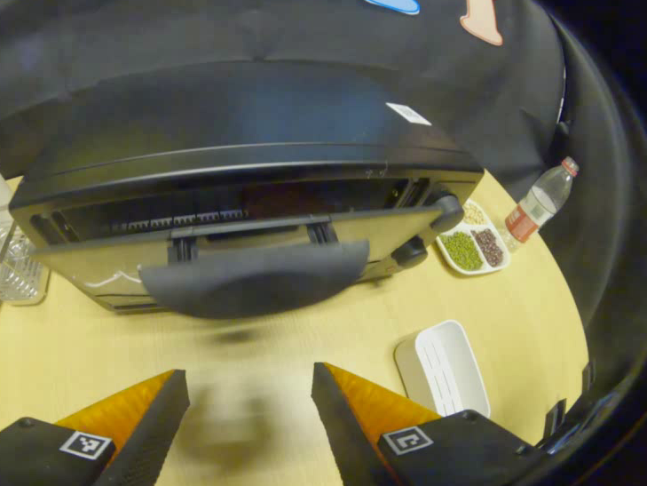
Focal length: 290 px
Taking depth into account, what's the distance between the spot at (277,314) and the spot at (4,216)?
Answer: My estimate is 34.0 cm.
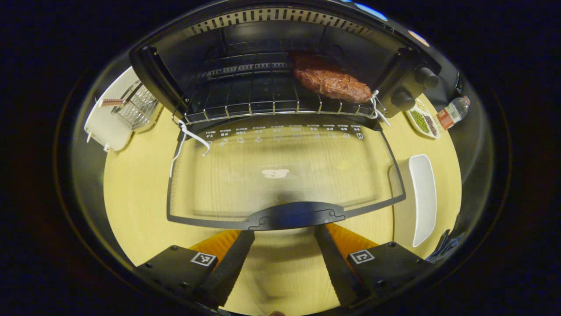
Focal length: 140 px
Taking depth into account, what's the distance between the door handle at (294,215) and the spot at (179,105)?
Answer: My estimate is 18.6 cm.
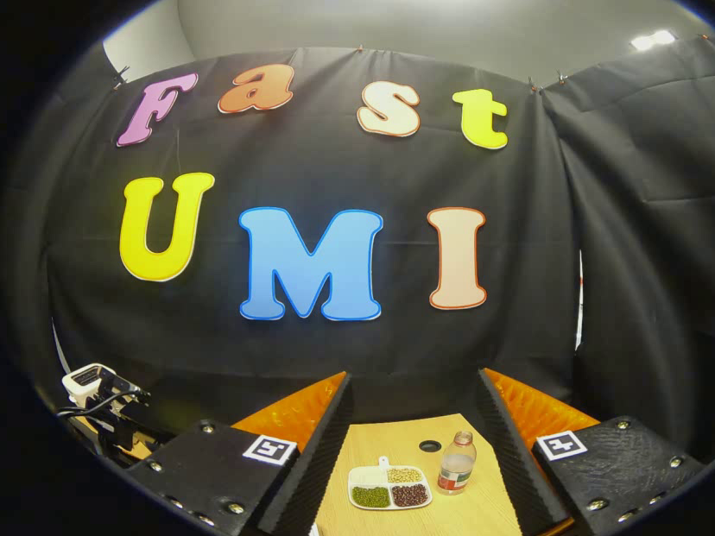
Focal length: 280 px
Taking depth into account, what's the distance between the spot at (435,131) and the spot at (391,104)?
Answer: My estimate is 15.4 cm.
